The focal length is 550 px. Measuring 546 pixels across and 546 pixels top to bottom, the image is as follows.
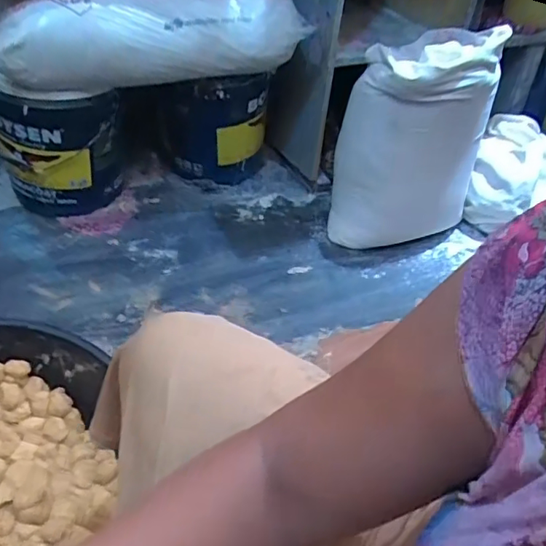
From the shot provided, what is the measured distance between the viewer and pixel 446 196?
125.3 centimetres

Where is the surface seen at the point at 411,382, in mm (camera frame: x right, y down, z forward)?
(85, 67, 334)

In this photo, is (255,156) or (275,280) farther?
(255,156)

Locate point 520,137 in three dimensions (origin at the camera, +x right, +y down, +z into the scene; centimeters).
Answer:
(56.4, -30.7, 124.1)

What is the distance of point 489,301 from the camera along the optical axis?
9.82 inches

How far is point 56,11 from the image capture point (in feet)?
3.254

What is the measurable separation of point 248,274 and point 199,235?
17.5cm

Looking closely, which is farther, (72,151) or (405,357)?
(72,151)

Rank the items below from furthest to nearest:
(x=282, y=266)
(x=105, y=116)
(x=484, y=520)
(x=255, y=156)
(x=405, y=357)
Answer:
(x=255, y=156)
(x=282, y=266)
(x=105, y=116)
(x=405, y=357)
(x=484, y=520)

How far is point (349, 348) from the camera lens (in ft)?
3.448

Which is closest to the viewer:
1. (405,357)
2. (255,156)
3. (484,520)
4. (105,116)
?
(484,520)

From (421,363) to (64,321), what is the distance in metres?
0.944

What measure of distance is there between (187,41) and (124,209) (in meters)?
0.455

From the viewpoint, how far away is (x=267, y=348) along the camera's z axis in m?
0.533

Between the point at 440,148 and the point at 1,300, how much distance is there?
94.8cm

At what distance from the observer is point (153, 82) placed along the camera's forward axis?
3.650ft

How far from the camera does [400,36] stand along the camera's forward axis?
1062 millimetres

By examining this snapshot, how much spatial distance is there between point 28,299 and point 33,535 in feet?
1.742

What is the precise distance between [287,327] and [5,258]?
0.623 metres

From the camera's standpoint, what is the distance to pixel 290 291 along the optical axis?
116.8 cm

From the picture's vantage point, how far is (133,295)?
114.9 centimetres

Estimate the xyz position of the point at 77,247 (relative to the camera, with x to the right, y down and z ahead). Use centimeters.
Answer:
(-43.9, -5.8, 122.6)

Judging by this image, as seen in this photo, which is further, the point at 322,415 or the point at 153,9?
the point at 153,9
